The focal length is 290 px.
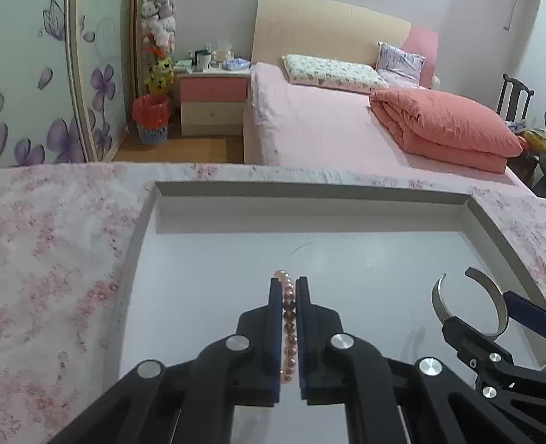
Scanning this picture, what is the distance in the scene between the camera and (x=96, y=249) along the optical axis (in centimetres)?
20.1

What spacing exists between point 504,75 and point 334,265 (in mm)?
2659

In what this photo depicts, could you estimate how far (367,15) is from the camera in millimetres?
1601

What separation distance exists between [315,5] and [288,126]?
121.6 centimetres

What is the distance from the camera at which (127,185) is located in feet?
0.87

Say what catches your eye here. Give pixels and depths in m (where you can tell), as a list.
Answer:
- pink pearl bracelet (288,323)
- grey tray (313,207): 0.246 m

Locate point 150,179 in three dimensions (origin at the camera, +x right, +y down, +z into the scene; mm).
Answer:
(-127, -44, 276)

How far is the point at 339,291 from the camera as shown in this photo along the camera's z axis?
0.20 meters

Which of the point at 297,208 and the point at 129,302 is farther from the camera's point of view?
the point at 297,208

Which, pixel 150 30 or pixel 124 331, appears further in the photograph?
pixel 150 30

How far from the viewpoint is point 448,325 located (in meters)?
0.14

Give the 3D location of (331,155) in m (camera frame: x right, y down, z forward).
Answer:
(0.206, -0.237, 0.986)

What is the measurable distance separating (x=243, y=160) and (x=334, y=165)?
86.5 cm

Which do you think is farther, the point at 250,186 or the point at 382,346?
the point at 250,186

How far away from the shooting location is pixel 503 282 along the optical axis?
209 mm

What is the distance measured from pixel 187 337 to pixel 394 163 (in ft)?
3.40

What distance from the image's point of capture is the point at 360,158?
1.00 m

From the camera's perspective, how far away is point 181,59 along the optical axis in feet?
5.76
